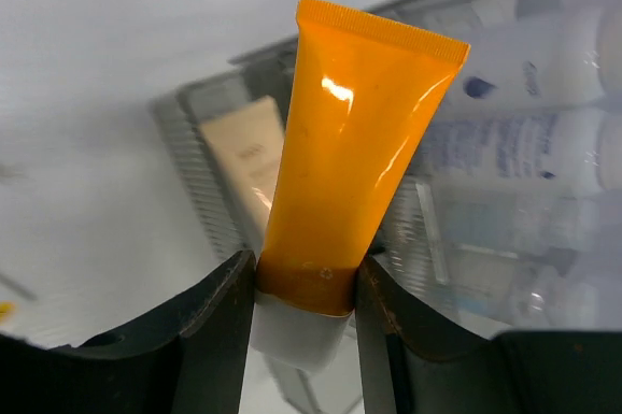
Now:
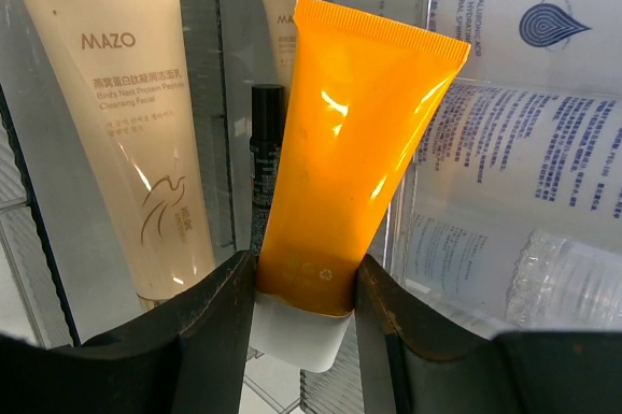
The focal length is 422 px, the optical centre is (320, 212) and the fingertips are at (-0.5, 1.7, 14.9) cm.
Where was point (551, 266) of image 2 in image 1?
[526, 213]
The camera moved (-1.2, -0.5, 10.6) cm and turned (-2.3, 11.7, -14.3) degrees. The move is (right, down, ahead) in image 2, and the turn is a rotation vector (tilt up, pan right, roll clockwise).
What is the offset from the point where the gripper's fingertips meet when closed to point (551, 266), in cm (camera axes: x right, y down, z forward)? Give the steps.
In image 1: (526, 213)
Lens distortion: small
With the camera's turn undone = (526, 213) rotated by (2.3, -11.7, 14.3) degrees = (424, 234)
Disparity in x = 424 - 551 = -127 px
Pixels from centre = 424 - 320 = 104 px
Depth = (focal length × move right - pixels from centre × move ahead) / disparity = (422 × (-1.2) - 104 × 10.6) / (-127) = (-506.4 - 1102.4) / (-127) = -1608.8 / (-127) = 12.7 cm
Right of the camera = (x - centre x) × depth / focal length = (551 - 320) × 12.7 / 422 = 7.0 cm
Down from the camera = (y - centre y) × depth / focal length = (266 - 212) × 12.7 / 422 = 1.6 cm
Offset = (right, down, depth) - fingertips = (7.0, 1.6, 12.7) - (-0.5, 1.7, 14.9) = (7.5, -0.1, -2.2) cm
Would closing now pinch that exact spot? no
